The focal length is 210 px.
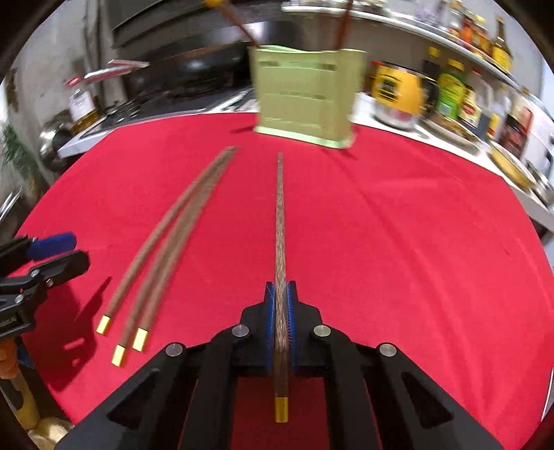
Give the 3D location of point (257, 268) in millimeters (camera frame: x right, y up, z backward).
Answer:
(-15, -22, -146)

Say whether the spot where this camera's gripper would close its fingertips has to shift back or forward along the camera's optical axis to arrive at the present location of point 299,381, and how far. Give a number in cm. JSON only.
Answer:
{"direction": "back", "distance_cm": 3.2}

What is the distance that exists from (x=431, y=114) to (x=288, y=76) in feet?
1.366

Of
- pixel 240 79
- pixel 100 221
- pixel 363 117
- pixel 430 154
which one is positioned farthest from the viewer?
pixel 240 79

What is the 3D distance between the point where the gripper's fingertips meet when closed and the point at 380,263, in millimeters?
77

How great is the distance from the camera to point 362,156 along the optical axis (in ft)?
0.804

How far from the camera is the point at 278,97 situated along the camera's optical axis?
0.239 meters

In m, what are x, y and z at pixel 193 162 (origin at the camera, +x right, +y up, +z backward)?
(-0.109, 0.092, -0.241)

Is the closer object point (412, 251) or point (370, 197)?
point (412, 251)

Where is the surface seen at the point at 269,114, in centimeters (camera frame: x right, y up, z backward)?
(-1.5, 17.2, -26.7)

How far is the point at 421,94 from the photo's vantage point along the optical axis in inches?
10.57

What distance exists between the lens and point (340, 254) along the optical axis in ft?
0.496

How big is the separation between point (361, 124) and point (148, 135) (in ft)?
1.356

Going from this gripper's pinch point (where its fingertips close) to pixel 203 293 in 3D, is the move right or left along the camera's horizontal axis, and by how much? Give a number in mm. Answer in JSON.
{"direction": "left", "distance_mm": 52}

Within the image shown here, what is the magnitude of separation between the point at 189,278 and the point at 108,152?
0.396 meters

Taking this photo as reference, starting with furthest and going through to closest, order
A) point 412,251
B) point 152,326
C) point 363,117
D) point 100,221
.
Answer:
point 363,117, point 100,221, point 412,251, point 152,326

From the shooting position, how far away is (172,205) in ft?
0.626

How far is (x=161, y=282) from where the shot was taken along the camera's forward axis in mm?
133

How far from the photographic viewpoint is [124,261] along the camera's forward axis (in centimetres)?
14.8

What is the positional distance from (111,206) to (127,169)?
90 millimetres

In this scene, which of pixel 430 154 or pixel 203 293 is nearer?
pixel 203 293

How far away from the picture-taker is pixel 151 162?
0.253m

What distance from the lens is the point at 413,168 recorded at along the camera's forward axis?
0.233 meters

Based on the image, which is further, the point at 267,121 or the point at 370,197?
the point at 267,121

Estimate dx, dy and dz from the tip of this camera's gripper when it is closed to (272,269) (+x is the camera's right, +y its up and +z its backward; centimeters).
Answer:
(-0.6, 1.4, -1.6)

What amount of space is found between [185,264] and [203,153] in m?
0.172

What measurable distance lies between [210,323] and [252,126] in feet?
0.976
